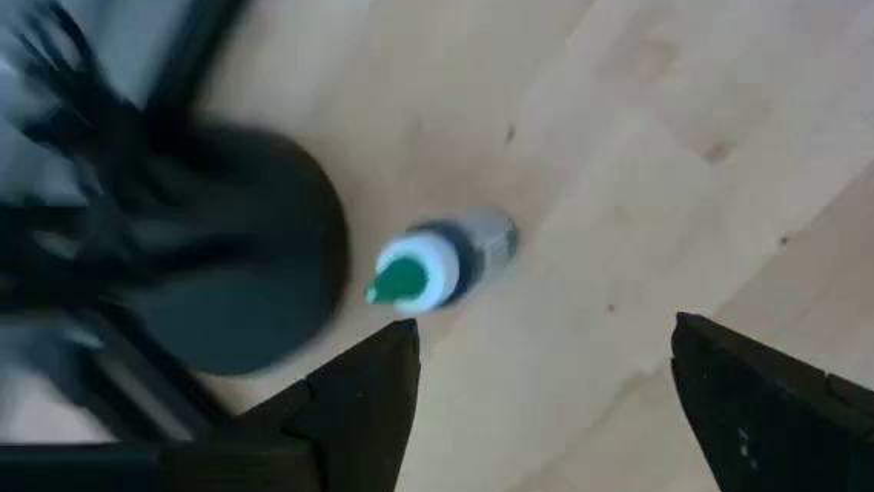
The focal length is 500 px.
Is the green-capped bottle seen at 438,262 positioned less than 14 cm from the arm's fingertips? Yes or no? yes
